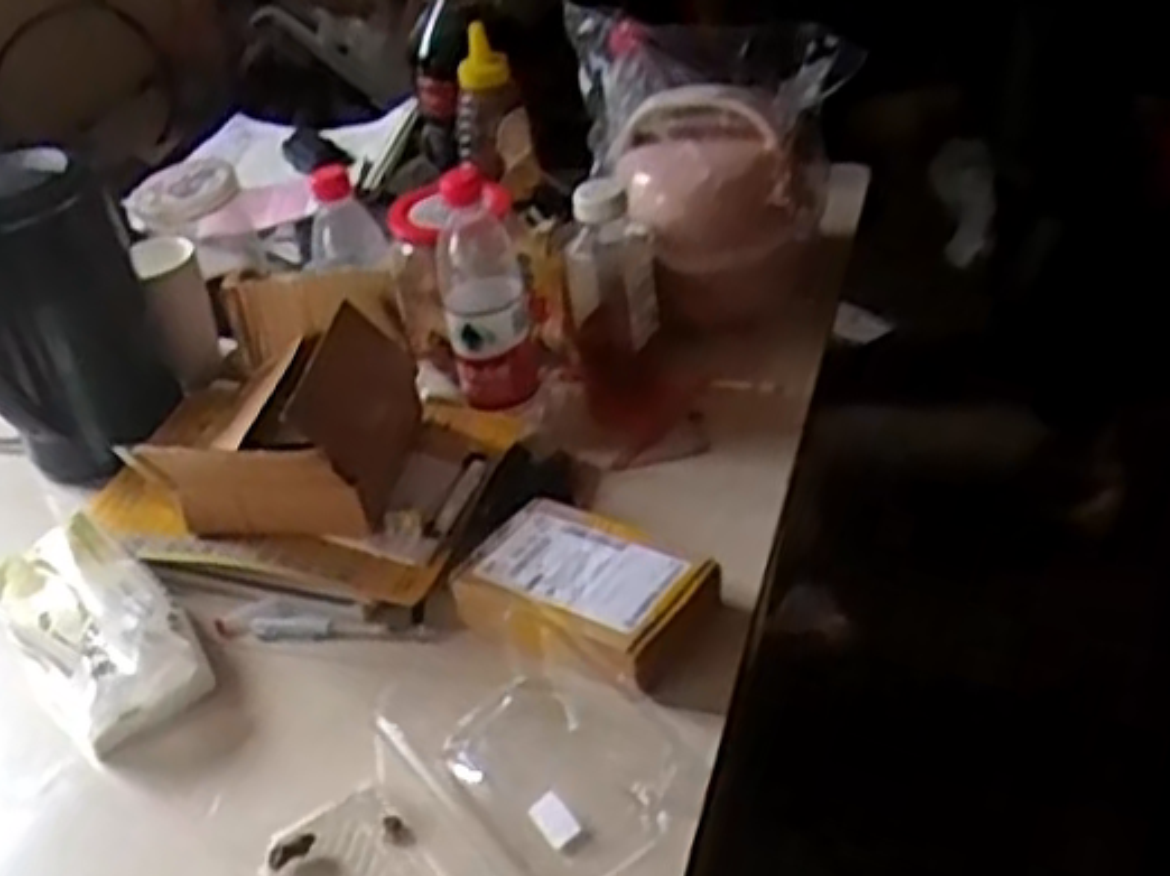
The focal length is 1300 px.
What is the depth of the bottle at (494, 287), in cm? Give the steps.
Opposite edges: (461, 164), (508, 409)
Real size ≈ 19.9 cm
Apparent size = √((508 − 461)² + (409 − 164)²) = 249 px
Distance from the camera = focal length × real size / apparent size = 1300 × 19.9 / 249 = 103.9 cm
